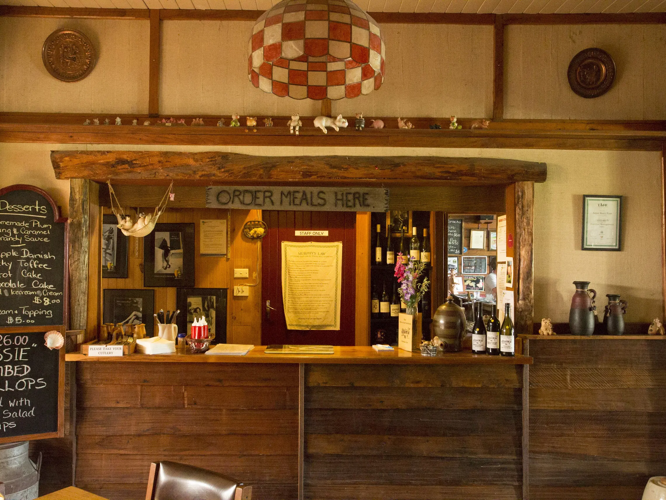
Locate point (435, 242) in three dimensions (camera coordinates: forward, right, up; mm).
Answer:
(5085, 1090, 84)

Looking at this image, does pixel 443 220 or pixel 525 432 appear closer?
pixel 525 432

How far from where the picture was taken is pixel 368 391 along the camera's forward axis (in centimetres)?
332

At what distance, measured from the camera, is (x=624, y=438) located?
344 centimetres

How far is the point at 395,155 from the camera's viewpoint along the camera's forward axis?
11.7ft

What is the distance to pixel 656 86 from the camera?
366 cm

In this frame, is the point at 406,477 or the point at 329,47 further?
the point at 406,477

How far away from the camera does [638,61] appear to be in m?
3.67

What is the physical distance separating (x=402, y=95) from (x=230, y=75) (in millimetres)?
1313

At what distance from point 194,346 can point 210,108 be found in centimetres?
177

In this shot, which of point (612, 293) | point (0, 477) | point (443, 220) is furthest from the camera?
point (443, 220)

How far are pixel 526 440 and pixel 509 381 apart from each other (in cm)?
42

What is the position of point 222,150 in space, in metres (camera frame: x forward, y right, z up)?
(3.51, -0.82, 0.73)

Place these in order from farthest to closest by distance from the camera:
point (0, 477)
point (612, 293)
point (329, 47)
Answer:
1. point (612, 293)
2. point (0, 477)
3. point (329, 47)

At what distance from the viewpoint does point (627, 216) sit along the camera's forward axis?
362 cm

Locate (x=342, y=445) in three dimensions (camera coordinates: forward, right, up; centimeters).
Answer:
(331, 7, -135)

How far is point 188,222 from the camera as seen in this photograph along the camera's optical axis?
5.12 meters

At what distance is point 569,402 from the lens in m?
3.42

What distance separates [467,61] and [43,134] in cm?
320

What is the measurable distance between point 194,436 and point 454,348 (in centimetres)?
194

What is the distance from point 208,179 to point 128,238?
83.3 inches

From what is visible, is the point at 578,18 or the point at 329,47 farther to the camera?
the point at 578,18

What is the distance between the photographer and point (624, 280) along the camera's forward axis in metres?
3.61
